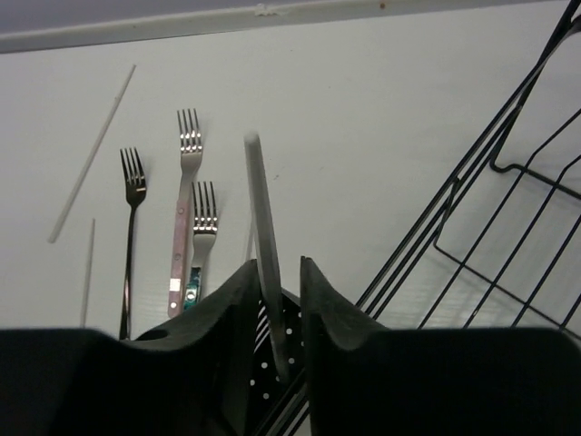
**Question:** closest to fingertips? the pale white chopstick seen at (64,215) / the black fork seen at (136,188)
A. the pale white chopstick B. the black fork
**Answer:** B

